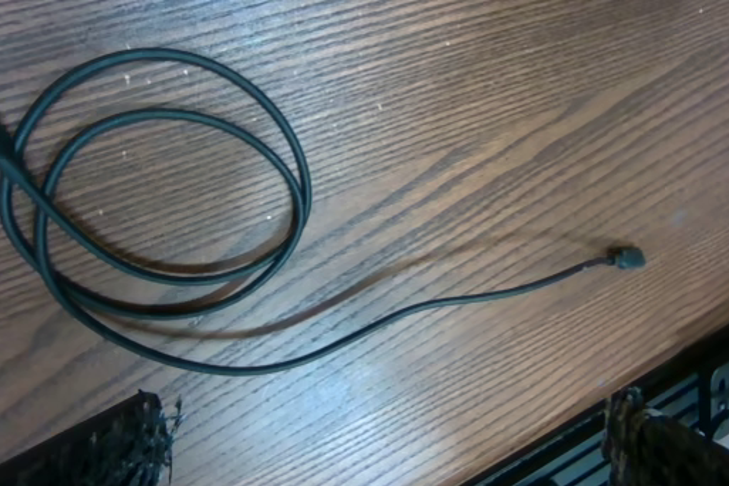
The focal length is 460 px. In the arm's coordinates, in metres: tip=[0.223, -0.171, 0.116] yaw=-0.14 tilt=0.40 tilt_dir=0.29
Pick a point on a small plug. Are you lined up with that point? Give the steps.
Small plug: pixel (627, 259)
Going straight down, the gripper lands at: (291, 256)
Error right in the picture ≈ 0.200 m
Error up in the picture ≈ -0.019 m
Picture right, in the arm's axes = (cos(yaw), sin(yaw)) = (cos(-0.14), sin(-0.14)) = (0.990, -0.140)
Picture up, in the arm's axes = (-sin(yaw), cos(yaw)) = (0.140, 0.990)
Move = error right · picture right + error up · picture up = 0.200 · (0.990, -0.140) + (-0.019) · (0.140, 0.990) = (0.195, -0.047) m
Goal = tip + move = (0.223, -0.171) + (0.195, -0.047) = (0.418, -0.218) m
Distance to move = √(0.195² + (-0.047)²) = 0.201 m
Lined up (within 0.02 m)? 0.201 ≥ 0.02, so no
